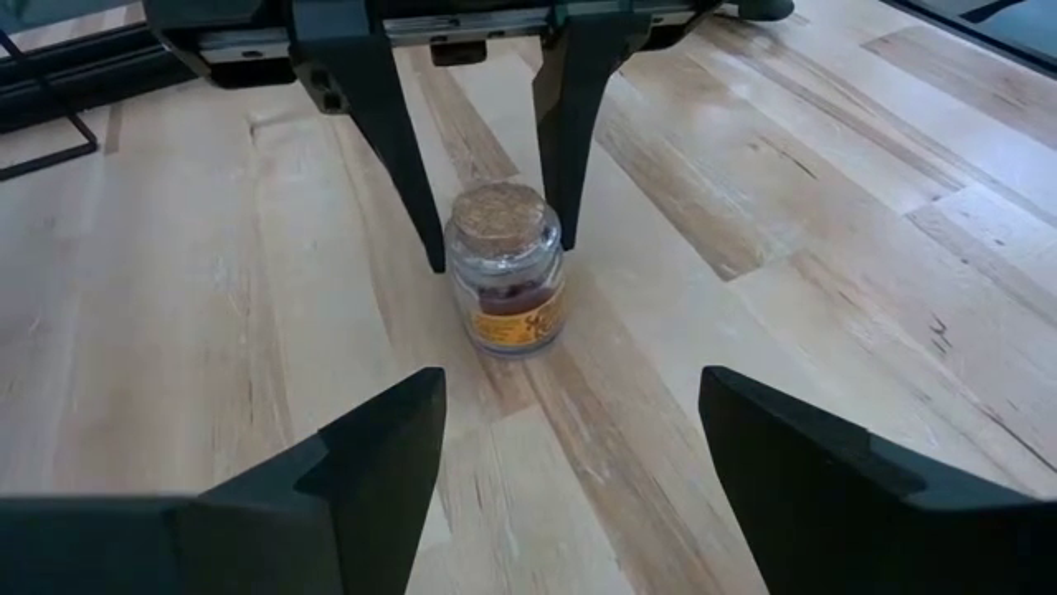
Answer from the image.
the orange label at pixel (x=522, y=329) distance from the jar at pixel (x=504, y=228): 4cm.
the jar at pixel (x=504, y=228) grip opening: 4cm.
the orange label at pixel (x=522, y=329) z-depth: 19cm.
